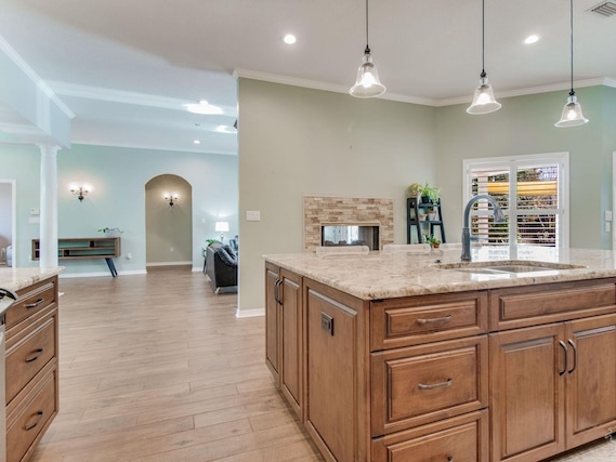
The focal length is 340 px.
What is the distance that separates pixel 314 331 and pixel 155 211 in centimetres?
906

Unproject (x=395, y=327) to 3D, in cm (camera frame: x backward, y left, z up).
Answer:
(-119, -31, -34)

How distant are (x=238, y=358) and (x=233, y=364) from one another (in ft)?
0.39

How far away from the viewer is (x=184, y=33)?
133 inches

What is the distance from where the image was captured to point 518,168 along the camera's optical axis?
4841 mm

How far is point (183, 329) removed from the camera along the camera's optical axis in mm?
3793

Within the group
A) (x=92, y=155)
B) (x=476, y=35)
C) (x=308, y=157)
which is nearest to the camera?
(x=476, y=35)

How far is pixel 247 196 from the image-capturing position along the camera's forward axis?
14.0ft

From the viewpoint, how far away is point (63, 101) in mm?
5205

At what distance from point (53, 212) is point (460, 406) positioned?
6.20 metres

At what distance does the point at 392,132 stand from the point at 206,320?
12.1 ft

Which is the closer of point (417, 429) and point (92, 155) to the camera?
point (417, 429)

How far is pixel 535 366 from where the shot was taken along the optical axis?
143 centimetres

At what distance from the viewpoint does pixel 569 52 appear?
145 inches

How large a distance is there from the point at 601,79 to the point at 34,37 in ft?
21.9

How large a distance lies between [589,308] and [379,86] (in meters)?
1.84

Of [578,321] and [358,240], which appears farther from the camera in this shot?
[358,240]

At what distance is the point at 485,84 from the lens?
2.48 metres

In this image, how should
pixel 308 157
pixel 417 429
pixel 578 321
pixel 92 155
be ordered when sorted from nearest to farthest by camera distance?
pixel 417 429
pixel 578 321
pixel 308 157
pixel 92 155

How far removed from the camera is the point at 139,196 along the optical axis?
26.6ft

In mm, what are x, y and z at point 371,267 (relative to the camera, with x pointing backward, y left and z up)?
(-1712, -328, -188)

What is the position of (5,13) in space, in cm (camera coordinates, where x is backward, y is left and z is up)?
(-306, 265, 191)

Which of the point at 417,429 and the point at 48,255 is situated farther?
the point at 48,255
